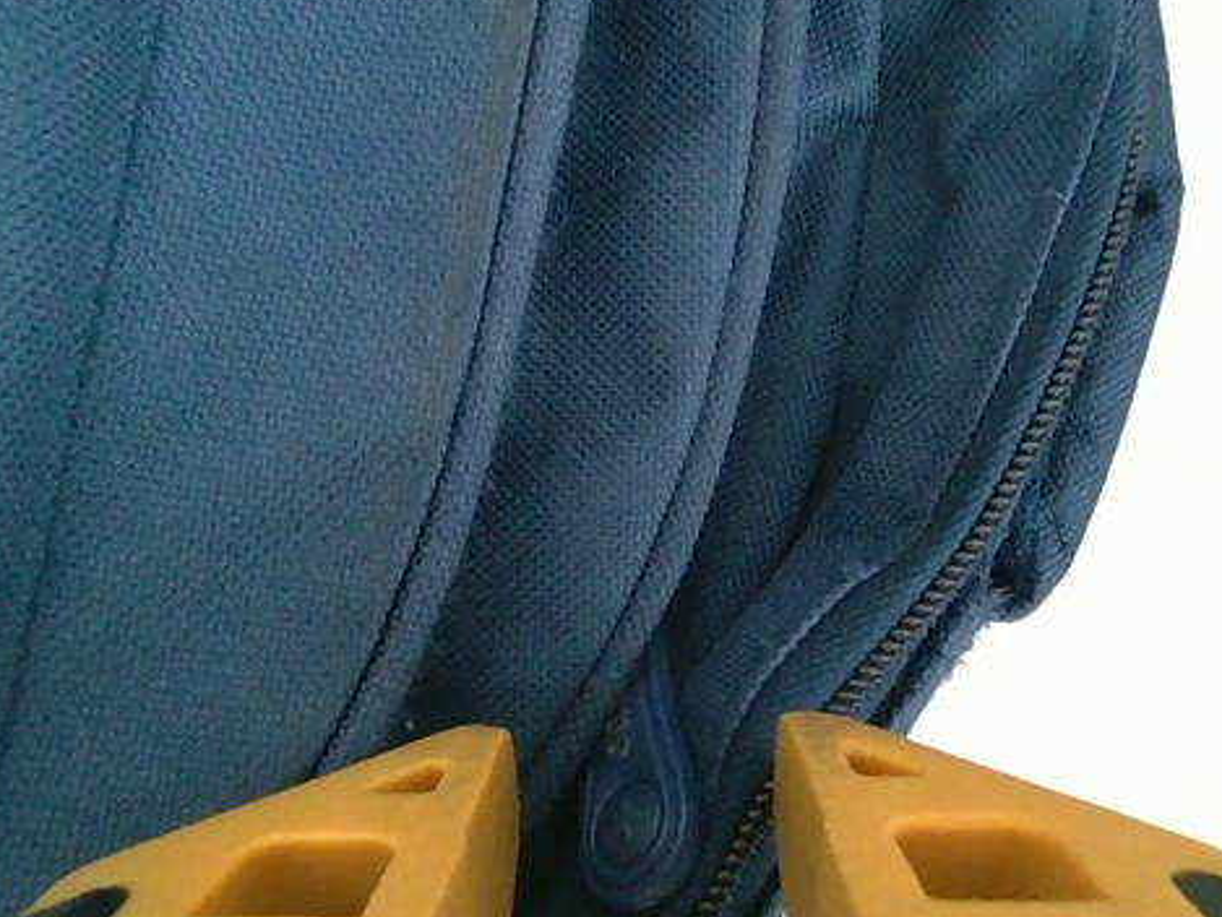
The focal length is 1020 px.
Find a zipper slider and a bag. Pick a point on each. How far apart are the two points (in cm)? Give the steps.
Zipper slider: pixel (642, 808), depth ≈ 10.3 cm
Bag: pixel (530, 253), depth ≈ 10.2 cm
Offset in the image plane ≈ 5.7 cm
Depth offset = 10.3 - 10.2 = 0.1 cm
Straight-line distance = sqrt(offset in the image plane^2 + depth offset^2) = sqrt(5.7^2 + 0.1^2) = 5.7 cm
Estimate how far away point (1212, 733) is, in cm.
20.7
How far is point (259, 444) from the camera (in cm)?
9.5
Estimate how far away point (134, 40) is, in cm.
8.6
